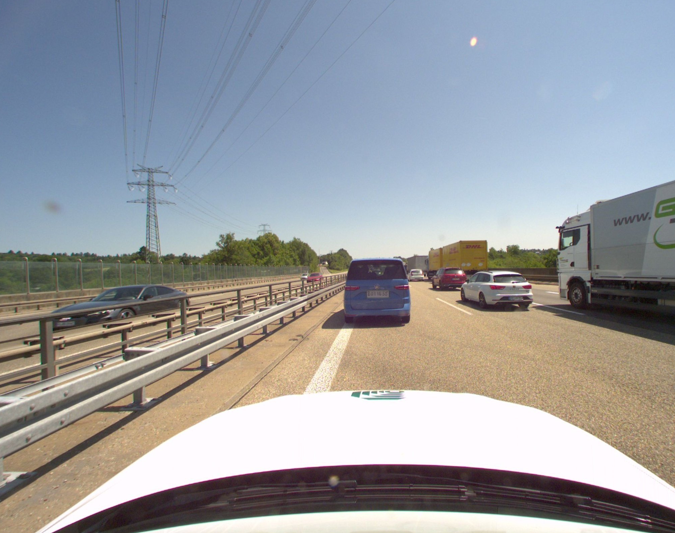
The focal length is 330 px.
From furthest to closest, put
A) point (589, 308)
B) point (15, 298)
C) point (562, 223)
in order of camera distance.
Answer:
point (15, 298), point (562, 223), point (589, 308)

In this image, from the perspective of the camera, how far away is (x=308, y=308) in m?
12.7

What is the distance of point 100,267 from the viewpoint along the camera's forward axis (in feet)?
103

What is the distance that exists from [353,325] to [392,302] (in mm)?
1251

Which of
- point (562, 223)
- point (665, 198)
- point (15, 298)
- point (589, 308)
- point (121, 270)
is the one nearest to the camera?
point (665, 198)

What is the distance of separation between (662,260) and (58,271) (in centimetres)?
3537

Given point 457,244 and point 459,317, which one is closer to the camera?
point 459,317

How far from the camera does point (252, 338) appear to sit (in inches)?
276

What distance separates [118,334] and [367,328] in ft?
17.3

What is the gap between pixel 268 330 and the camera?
8.00m

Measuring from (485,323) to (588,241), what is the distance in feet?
23.6

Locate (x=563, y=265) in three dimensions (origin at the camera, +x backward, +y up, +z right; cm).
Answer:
(-1189, 2, 894)

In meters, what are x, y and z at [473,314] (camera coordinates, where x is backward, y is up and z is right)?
(-10.31, -1.56, 4.54)

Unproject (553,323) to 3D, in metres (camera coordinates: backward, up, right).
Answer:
(-8.21, -1.53, 5.87)

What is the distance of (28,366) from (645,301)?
15.6 meters

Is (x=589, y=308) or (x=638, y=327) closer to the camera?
(x=638, y=327)

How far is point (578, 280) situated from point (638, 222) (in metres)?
3.96

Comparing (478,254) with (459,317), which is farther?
(478,254)

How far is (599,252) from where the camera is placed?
9744 millimetres

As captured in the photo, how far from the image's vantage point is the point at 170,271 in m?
41.0

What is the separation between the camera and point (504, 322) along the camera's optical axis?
851 centimetres

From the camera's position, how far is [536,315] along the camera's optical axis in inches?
374

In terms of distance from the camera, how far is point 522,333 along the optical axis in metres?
7.07
